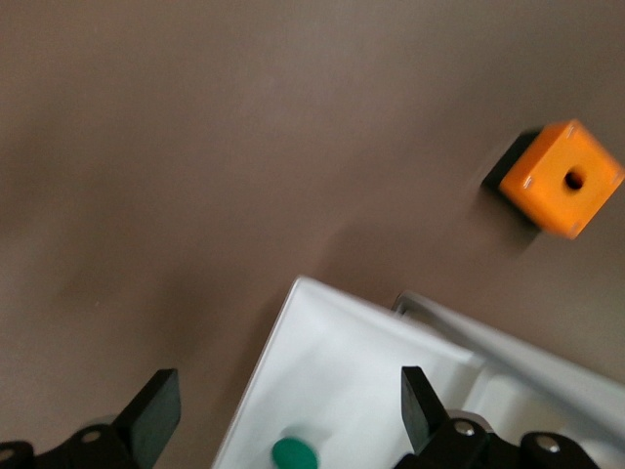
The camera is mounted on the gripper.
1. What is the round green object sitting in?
A white container
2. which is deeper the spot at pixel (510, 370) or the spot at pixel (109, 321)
spot at pixel (109, 321)
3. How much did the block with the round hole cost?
Can't tell from the photo
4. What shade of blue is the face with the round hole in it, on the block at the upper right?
It's orange, not blue
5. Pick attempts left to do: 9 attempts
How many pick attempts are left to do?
9 attempts
